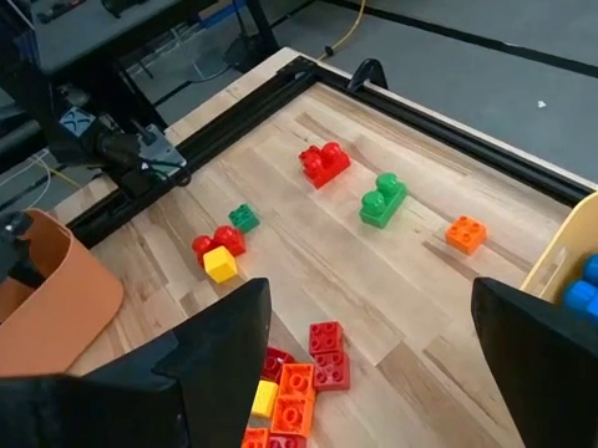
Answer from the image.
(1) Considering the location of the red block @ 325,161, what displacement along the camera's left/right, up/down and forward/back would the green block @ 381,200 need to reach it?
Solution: left by 7.0 cm, up by 6.2 cm, forward by 8.7 cm
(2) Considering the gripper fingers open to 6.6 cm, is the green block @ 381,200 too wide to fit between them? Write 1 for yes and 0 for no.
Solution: 0
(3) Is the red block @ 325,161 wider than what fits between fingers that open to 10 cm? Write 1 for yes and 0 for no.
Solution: 0
